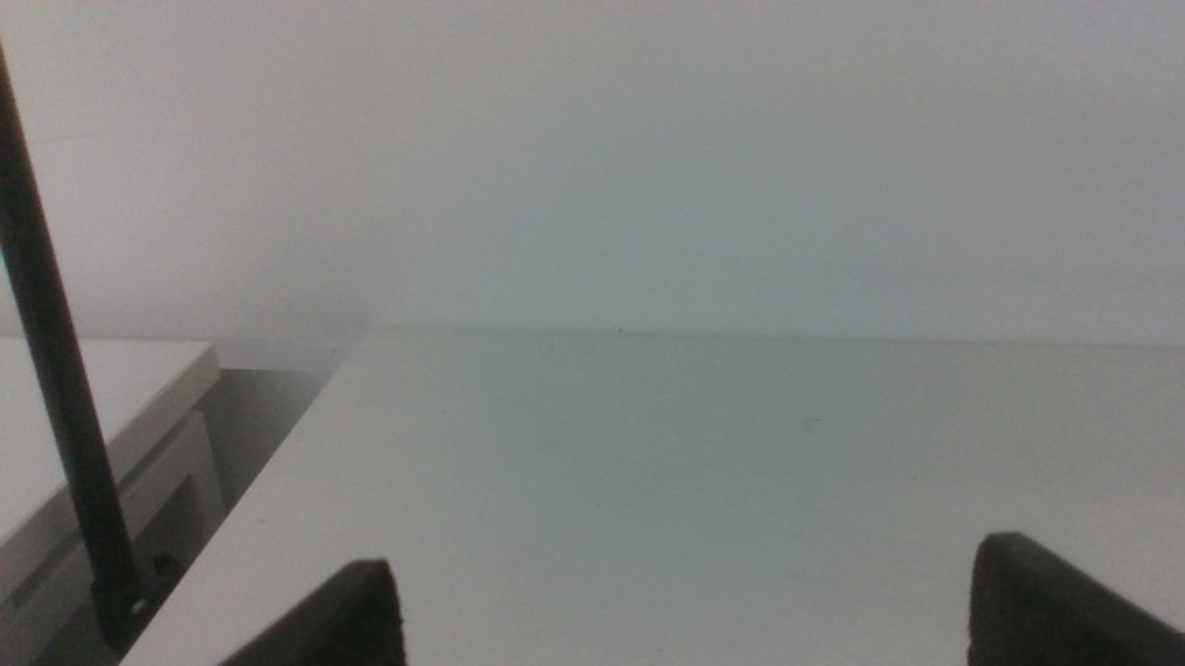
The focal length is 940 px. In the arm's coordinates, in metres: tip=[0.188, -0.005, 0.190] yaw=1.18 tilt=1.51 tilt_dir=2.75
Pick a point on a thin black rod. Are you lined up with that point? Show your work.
Thin black rod: at (75, 415)
Spot straight below the gripper: below the picture
Gap right in the picture ≈ -0.272 m
Gap up in the picture ≈ 0.296 m
Picture right, in the arm's axes = (cos(yaw), sin(yaw)) = (cos(1.18), sin(1.18)) = (0.381, 0.925)
Picture up, in the arm's axes = (-sin(yaw), cos(yaw)) = (-0.925, 0.381)
Move = gap right · picture right + gap up · picture up = -0.272 · (0.381, 0.925) + 0.296 · (-0.925, 0.381) = (-0.377, -0.139) m
Goal = tip + move = (0.188, -0.005) + (-0.377, -0.139) = (-0.189, -0.144) m
Distance to move = √((-0.377)² + (-0.139)²) = 0.402 m
Lined up (within 0.02 m)? 0.402 ≥ 0.02, so no
